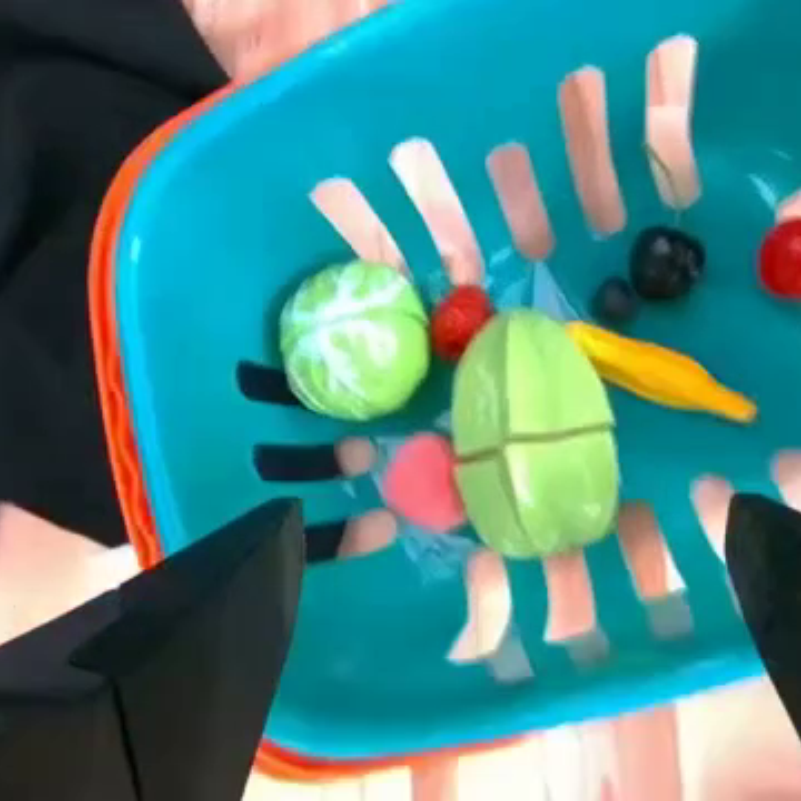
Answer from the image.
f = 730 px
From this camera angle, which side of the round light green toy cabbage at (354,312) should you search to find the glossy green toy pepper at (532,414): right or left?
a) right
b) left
a
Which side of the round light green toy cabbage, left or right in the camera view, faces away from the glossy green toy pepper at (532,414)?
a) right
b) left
b
